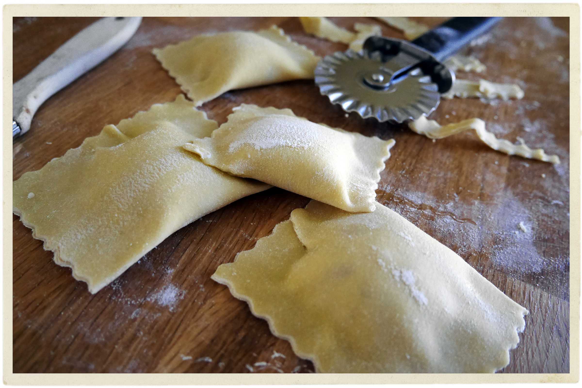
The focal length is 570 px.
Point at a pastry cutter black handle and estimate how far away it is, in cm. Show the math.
Location: (433, 48)
Opposite edges: (368, 51), (500, 19)
Size in pixels = sqrt((500 - 368)^2 + (51 - 19)^2) = 136 px
Physical size: about 5.1 cm
Distance from the camera = focal length * physical size / size in pixels = 570 * 5.1 / 136 = 21.4 cm
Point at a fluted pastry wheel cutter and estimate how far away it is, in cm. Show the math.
Location: (397, 71)
Opposite edges: (329, 97), (500, 19)
Size in pixels = sqrt((500 - 329)^2 + (97 - 19)^2) = 188 px
Physical size: about 6.7 cm
Distance from the camera = focal length * physical size / size in pixels = 570 * 6.7 / 188 = 20.3 cm
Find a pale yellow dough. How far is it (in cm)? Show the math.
Location: (372, 296)
Opposite edges: (221, 266), (517, 333)
Size in pixels = sqrt((517 - 221)^2 + (333 - 266)^2) = 303 px
Physical size: about 7.5 cm
Distance from the camera = focal length * physical size / size in pixels = 570 * 7.5 / 303 = 14.1 cm
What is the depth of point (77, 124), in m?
0.181
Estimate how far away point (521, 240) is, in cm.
16.9
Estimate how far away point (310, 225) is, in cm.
15.4
